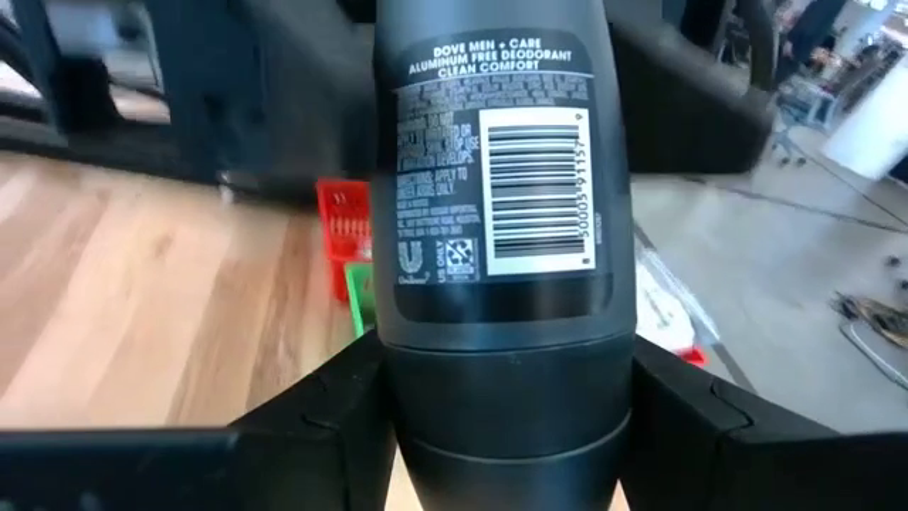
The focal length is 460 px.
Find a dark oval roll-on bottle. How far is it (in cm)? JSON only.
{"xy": [502, 232], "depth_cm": 7.0}
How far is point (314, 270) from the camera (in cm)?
41.9
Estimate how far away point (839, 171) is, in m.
5.19
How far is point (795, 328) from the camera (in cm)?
240.0
